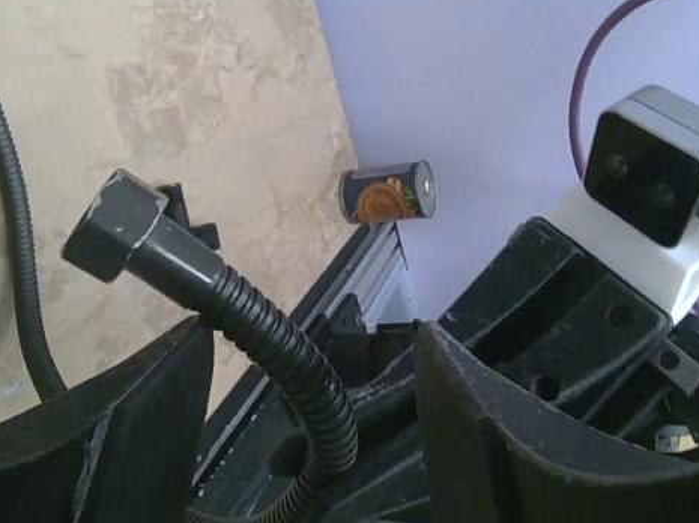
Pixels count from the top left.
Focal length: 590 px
> closest to cam between the spot at pixel (x=238, y=438) and the spot at pixel (x=47, y=11)?
The spot at pixel (x=47, y=11)
> closest to cam between the spot at pixel (x=334, y=393) and the spot at pixel (x=355, y=56)?
The spot at pixel (x=334, y=393)
> closest to cam between the spot at pixel (x=636, y=190) and the spot at pixel (x=99, y=505)?
The spot at pixel (x=99, y=505)
> How far does the camera sit from the spot at pixel (x=393, y=389)? [inches] Roughly is fine.
7in
> Please compute the straight-line distance between the spot at pixel (x=334, y=393) and the spot at pixel (x=636, y=190). [inches] Roughly is fine.
5in
> What is the direct line distance between the spot at pixel (x=238, y=438) and the spot at pixel (x=99, y=505)? [inches] Roughly is fine.
19in
